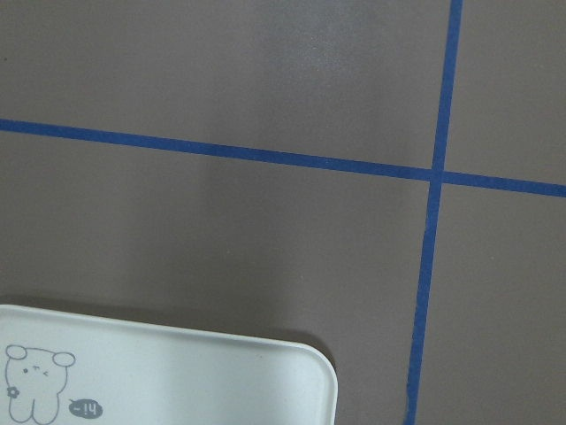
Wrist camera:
| the spot at (488, 85) distance from lens (inches) | 13.5 |
| distance the spot at (184, 303) to the spot at (97, 159) (inches) | 5.7 |
| Euclidean the spot at (182, 383)–the spot at (152, 353) (inches) | 1.4 |
| depth of the spot at (32, 279) (inches) | 13.7 |
| range to the spot at (35, 225) (inches) | 13.8 |
| 3D dist the spot at (488, 85) to the spot at (32, 279) (inches) | 16.6 |
